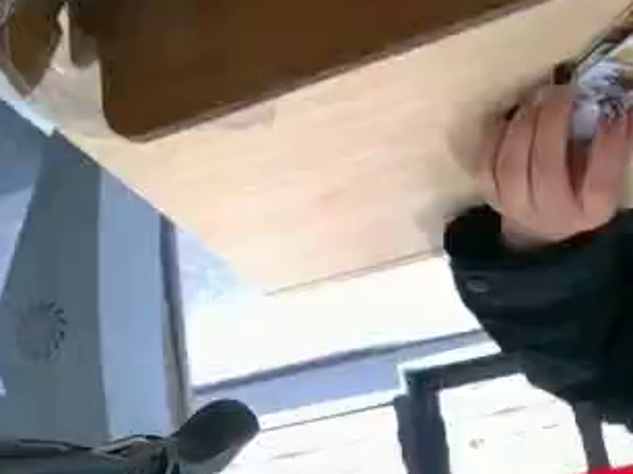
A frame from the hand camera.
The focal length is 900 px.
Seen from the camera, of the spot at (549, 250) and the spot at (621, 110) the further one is the spot at (549, 250).
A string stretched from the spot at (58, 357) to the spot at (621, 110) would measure 1057 mm.
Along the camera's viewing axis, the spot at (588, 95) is 459 mm out.
